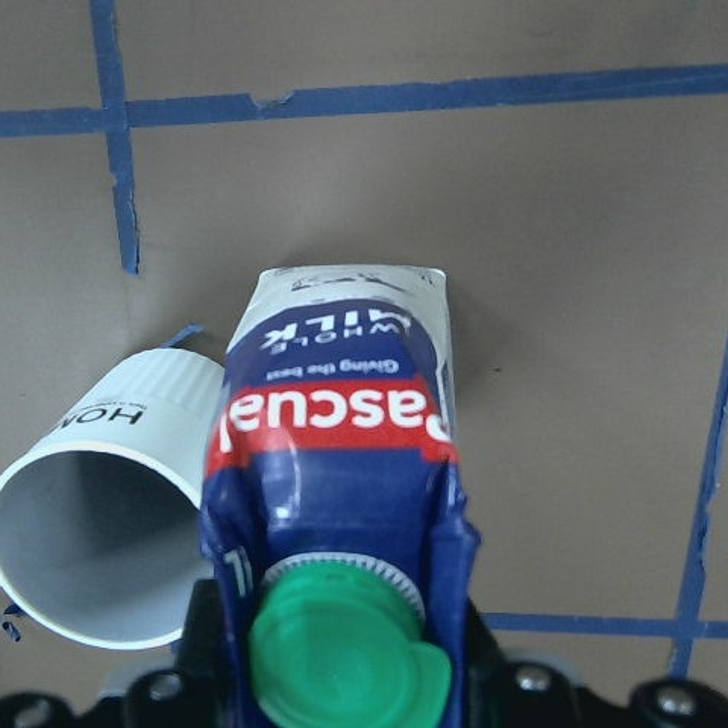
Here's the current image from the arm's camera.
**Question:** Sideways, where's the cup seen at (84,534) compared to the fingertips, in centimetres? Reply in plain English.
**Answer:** The lateral offset of the cup seen at (84,534) from the gripper fingertips is 8.8 cm left.

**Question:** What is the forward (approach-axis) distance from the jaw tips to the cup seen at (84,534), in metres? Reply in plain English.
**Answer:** Looking down the gripper's axis, the fingertips are behind the cup seen at (84,534) by 0.122 m.

